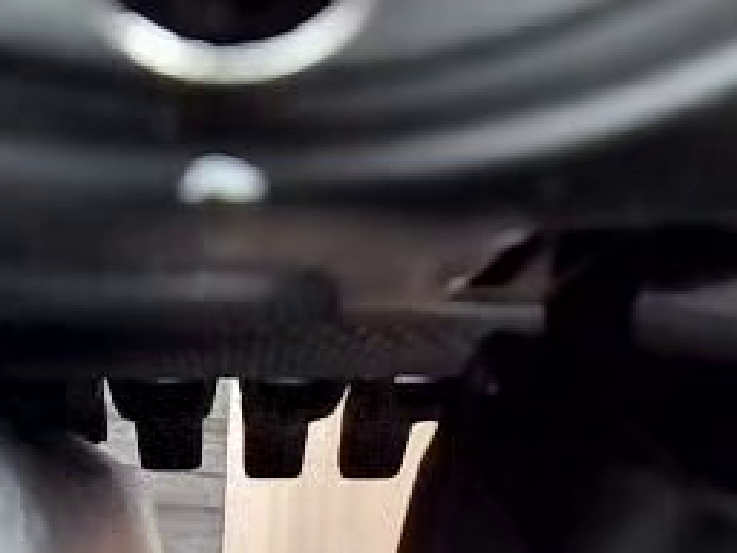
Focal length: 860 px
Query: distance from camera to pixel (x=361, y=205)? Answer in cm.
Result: Around 5.4 centimetres.
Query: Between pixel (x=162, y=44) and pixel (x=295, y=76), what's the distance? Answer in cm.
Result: Around 0.7 centimetres.
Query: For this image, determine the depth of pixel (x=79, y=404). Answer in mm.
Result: Around 103 millimetres.
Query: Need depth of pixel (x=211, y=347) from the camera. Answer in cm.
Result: Around 7.7 centimetres.
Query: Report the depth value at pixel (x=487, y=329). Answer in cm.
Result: Around 7.1 centimetres.
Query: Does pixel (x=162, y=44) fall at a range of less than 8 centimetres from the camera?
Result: Yep.
